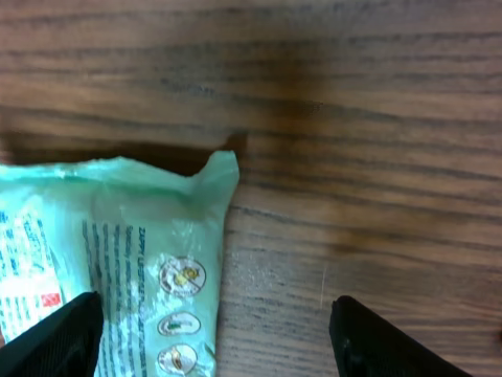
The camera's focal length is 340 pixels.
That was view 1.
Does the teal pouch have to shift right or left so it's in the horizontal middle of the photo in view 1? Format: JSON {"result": "right"}
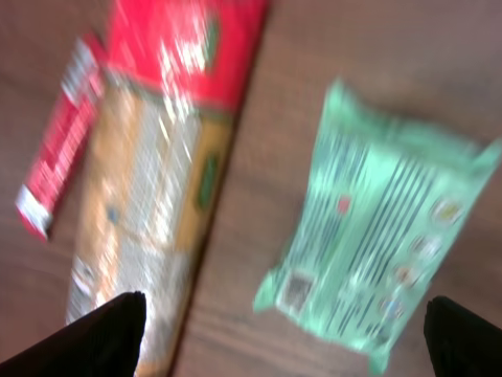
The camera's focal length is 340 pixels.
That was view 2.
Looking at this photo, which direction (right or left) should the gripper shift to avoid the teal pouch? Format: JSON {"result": "left"}
